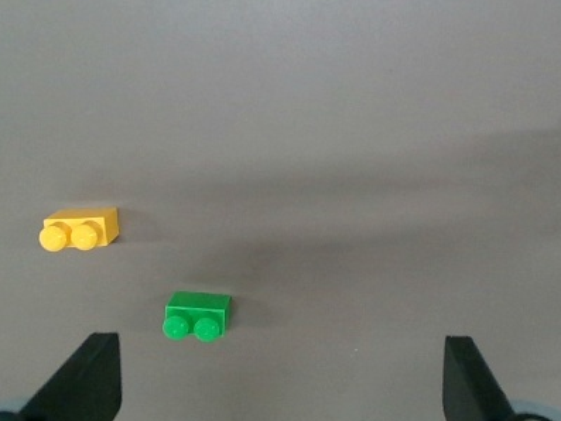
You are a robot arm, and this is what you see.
Input: In a pixel editor, which arrow, left or right, would you hold to drag a marker placed on the yellow block near (91, 226) over to the green block near (199, 314)?
A: right
B: left
Output: A
Input: To slide the green block near (199, 314) toward the yellow block near (91, 226), which way do I push it, right or left, from the camera's view?
A: right
B: left
Output: B
